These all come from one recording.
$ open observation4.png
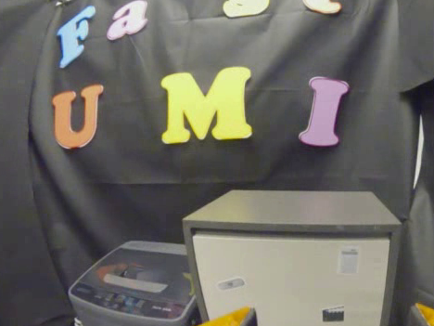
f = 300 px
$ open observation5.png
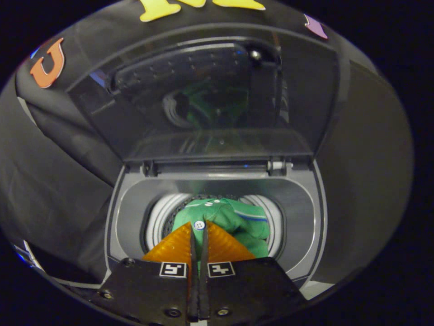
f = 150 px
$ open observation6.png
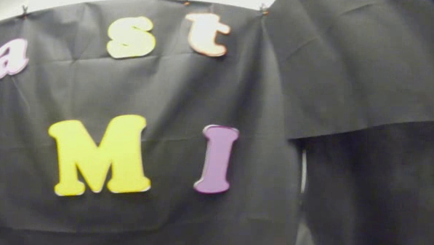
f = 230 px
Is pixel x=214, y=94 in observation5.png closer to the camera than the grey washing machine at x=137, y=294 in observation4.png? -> Yes.
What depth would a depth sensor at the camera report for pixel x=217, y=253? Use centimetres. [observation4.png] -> 53.2 centimeters.
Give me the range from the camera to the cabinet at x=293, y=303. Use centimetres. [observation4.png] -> 50.3 centimeters.
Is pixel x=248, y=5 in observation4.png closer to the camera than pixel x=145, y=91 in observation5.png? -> No.
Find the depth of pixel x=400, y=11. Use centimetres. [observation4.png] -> 87.3 centimeters.
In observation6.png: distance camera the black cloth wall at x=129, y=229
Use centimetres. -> 71.8 centimeters.
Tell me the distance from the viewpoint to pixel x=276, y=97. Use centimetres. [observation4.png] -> 108.8 centimeters.
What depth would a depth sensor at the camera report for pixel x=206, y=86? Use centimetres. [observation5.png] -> 13.5 centimeters.
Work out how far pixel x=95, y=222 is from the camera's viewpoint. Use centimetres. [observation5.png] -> 66.8 centimeters.
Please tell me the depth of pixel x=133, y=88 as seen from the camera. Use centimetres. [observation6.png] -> 84.2 centimeters.
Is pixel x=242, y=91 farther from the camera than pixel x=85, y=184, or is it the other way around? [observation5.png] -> Pixel x=85, y=184.
